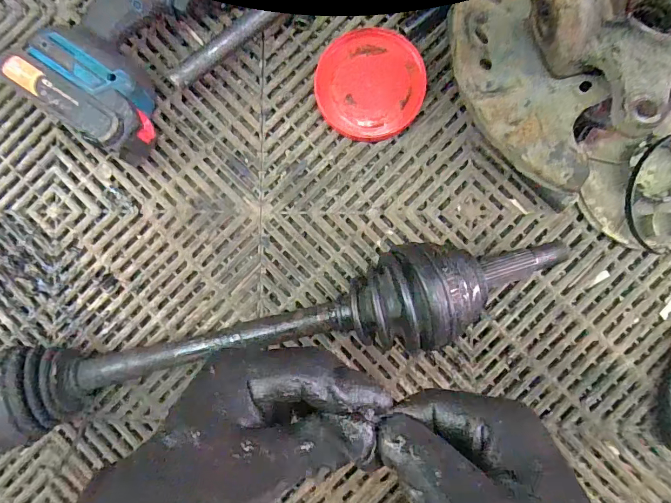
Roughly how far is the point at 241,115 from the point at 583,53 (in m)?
0.28

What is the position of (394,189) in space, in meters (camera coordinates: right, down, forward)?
(0.056, -0.060, 0.397)

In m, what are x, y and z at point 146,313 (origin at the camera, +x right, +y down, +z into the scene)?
(-0.182, 0.060, 0.399)

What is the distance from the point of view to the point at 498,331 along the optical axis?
15.14 inches

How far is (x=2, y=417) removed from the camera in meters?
0.32

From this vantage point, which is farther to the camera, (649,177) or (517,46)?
(649,177)

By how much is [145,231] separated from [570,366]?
0.42 metres

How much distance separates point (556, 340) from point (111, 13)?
0.48 metres

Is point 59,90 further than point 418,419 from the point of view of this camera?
Yes

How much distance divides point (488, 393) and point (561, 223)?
17.3 centimetres

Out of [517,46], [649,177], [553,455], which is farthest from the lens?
[649,177]

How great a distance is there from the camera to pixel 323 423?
0.20 m

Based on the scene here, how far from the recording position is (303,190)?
40.0 cm

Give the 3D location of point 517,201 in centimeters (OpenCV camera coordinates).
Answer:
(17.2, -4.7, 38.9)

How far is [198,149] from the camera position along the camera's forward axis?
0.40 m

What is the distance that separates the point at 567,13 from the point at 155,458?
33.9 cm

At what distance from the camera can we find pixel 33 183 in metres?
0.40

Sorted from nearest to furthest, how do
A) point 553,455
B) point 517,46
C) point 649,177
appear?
point 553,455, point 517,46, point 649,177

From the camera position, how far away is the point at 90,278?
39.9 centimetres

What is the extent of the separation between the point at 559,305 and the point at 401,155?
0.673 ft

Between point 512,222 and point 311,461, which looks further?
point 512,222

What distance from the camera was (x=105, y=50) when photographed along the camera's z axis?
1.107 ft

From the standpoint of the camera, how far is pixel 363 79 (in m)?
0.39
